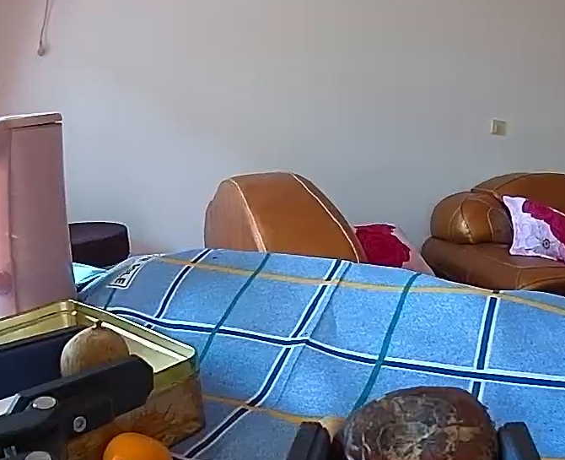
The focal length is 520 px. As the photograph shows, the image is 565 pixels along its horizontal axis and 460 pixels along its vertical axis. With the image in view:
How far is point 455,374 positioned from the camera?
1.154 ft

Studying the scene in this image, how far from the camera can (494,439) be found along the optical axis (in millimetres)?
100

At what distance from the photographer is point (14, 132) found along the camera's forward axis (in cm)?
47.4

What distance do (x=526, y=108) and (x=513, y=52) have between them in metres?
0.348

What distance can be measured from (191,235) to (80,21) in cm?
125.5

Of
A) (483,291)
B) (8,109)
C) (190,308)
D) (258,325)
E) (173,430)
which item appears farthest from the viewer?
(8,109)

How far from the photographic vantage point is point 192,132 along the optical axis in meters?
2.529

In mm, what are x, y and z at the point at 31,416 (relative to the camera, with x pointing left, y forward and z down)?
(71, 124, 46)

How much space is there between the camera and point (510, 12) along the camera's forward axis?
2.660 metres

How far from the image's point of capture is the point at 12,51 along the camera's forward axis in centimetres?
229.6

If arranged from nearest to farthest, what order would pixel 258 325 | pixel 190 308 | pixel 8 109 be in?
pixel 258 325 < pixel 190 308 < pixel 8 109

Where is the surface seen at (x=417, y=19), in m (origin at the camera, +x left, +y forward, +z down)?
(-0.673, 2.597, -1.163)

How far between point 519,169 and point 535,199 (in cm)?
32.1

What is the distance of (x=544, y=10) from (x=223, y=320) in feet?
10.162

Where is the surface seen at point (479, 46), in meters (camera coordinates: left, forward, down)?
(-1.056, 2.671, -1.075)

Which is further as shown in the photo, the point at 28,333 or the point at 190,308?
the point at 190,308

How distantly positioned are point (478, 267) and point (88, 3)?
230.2cm

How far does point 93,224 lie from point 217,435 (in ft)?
7.116

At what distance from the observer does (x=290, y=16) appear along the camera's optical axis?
2502 mm

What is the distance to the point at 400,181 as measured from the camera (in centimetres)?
271.8

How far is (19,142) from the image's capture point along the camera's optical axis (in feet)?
1.583

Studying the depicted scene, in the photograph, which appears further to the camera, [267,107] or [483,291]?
[267,107]
